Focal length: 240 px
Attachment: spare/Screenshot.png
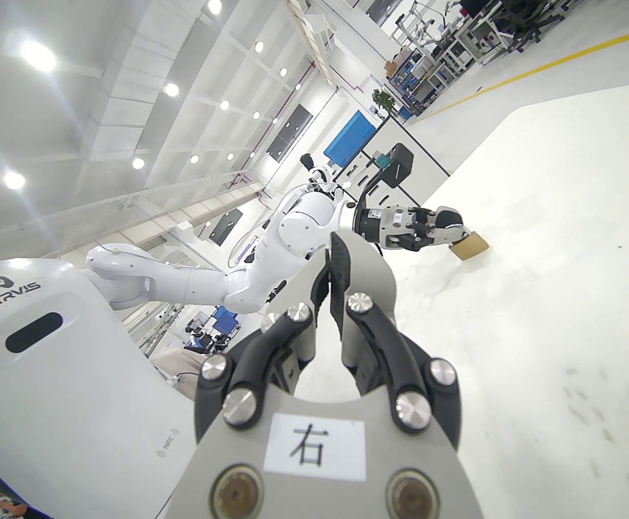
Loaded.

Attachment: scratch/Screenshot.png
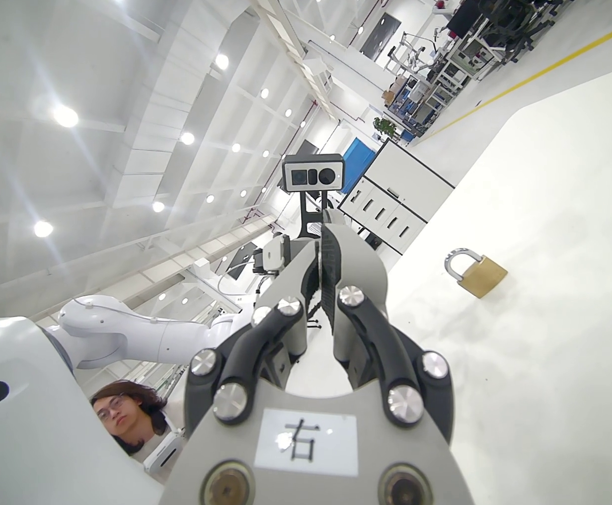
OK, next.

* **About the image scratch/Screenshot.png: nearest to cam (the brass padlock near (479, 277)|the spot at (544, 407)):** The spot at (544, 407)
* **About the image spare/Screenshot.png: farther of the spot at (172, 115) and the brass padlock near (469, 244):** The spot at (172, 115)
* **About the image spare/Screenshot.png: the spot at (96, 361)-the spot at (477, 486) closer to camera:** The spot at (477, 486)
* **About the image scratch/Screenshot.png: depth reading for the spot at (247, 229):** 6130 millimeters
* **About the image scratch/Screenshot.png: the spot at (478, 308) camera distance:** 264 millimeters
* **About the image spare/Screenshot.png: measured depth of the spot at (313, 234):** 395 millimeters
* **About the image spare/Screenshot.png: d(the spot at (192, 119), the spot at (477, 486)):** 4868 millimeters
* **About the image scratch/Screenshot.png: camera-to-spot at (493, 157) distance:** 421 millimeters
